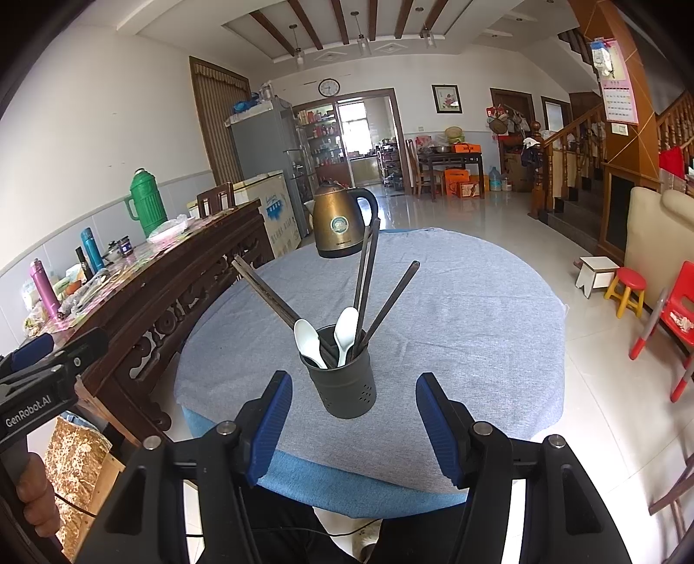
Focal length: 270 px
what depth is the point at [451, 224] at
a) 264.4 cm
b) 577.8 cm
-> a) 264.4 cm
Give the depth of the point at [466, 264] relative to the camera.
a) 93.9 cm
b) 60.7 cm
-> b) 60.7 cm
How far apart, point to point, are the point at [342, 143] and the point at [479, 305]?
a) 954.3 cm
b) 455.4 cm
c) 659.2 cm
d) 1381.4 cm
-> b) 455.4 cm
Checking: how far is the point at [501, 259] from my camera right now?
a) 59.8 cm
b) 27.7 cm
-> a) 59.8 cm
